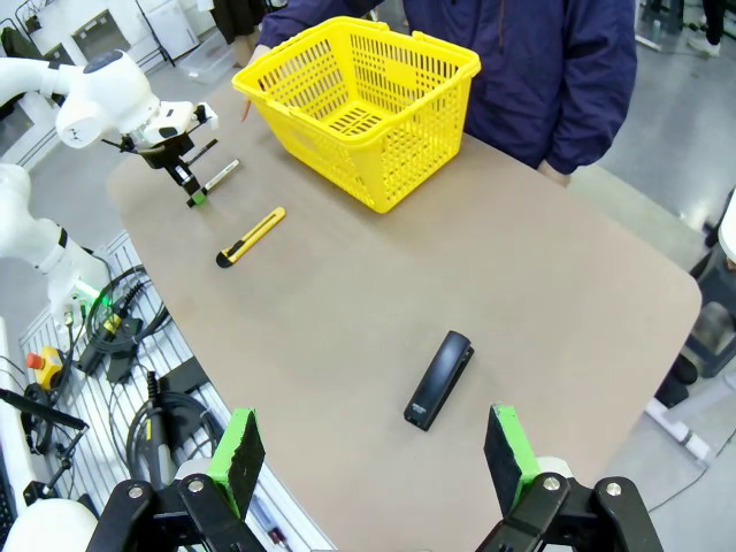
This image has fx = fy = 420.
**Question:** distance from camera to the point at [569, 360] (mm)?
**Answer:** 479

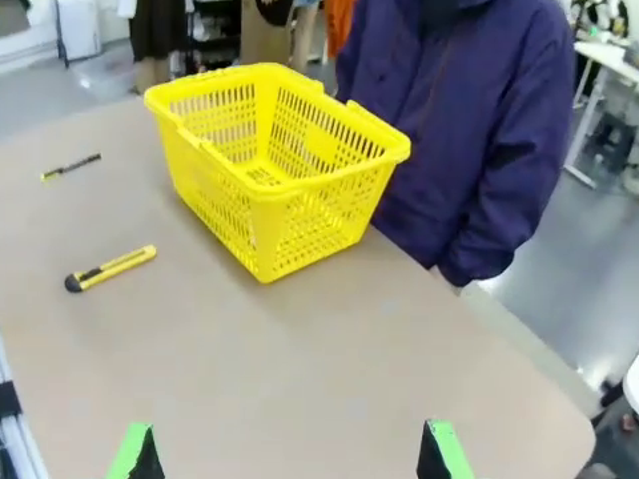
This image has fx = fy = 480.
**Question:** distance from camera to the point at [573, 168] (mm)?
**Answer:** 3112

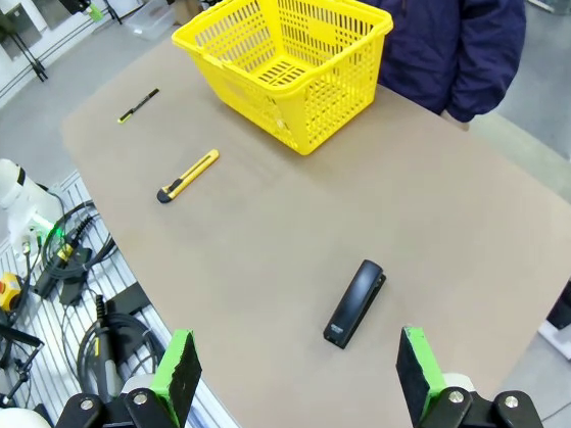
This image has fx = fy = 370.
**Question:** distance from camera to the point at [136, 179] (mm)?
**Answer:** 725

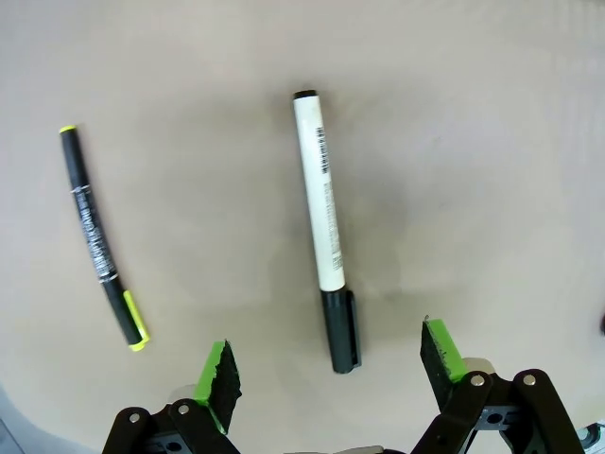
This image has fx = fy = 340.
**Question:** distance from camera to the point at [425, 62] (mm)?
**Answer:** 130

